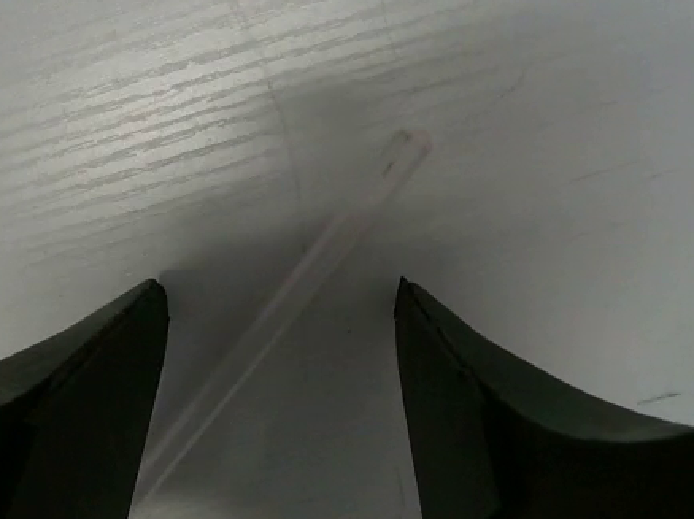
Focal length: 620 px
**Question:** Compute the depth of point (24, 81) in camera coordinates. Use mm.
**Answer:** 135 millimetres

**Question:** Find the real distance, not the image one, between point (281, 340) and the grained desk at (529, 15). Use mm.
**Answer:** 96 millimetres

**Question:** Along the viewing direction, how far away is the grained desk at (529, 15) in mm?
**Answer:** 142 millimetres

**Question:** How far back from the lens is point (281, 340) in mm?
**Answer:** 154 millimetres

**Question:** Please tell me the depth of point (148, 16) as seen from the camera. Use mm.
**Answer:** 135 millimetres

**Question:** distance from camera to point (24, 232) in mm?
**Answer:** 142 millimetres

